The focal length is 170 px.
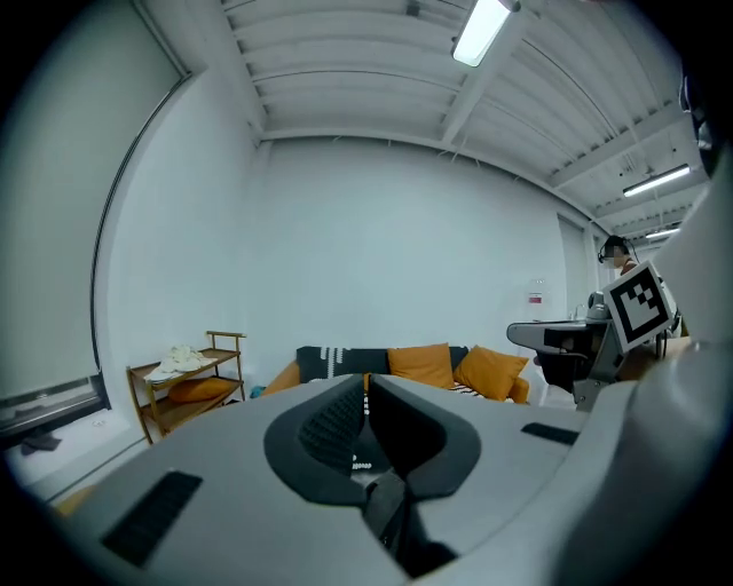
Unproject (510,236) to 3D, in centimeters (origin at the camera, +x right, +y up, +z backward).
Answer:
(187.0, 73.1, -190.2)

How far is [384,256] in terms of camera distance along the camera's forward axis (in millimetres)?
1729

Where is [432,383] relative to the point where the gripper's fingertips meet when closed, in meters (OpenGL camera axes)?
(0.537, -0.772, -1.268)

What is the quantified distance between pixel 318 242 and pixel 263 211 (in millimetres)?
763

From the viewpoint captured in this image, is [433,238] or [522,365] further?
[433,238]

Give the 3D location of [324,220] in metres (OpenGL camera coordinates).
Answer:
(-0.477, 0.736, -1.702)

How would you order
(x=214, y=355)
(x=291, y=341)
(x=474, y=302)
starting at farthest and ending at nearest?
1. (x=474, y=302)
2. (x=291, y=341)
3. (x=214, y=355)

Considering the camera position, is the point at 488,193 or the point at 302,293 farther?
the point at 488,193

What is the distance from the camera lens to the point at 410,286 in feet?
5.681

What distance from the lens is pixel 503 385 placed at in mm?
1040

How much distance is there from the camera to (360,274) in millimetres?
1696

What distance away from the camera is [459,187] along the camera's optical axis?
188.0 centimetres

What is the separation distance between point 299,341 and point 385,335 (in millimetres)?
847

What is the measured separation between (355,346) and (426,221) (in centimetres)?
152.7

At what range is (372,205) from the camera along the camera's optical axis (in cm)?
175.7

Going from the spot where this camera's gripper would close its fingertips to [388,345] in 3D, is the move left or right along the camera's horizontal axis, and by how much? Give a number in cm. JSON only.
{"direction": "right", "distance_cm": 17.3}

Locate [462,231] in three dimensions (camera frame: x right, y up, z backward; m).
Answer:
(1.067, 0.690, -1.832)

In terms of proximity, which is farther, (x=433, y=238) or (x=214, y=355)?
(x=433, y=238)

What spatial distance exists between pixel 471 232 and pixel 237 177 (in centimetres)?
271.2

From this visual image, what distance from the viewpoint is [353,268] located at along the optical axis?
1695mm

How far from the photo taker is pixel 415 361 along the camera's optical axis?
145.5cm

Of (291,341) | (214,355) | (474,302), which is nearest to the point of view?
(214,355)

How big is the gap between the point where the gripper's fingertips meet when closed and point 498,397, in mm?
1530

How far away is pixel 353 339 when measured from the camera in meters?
1.641

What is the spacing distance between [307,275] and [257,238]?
71.5cm

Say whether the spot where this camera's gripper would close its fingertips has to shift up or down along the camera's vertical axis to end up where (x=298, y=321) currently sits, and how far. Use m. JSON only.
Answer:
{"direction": "down", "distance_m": 0.244}

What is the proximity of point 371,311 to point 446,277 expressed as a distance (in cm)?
87.7
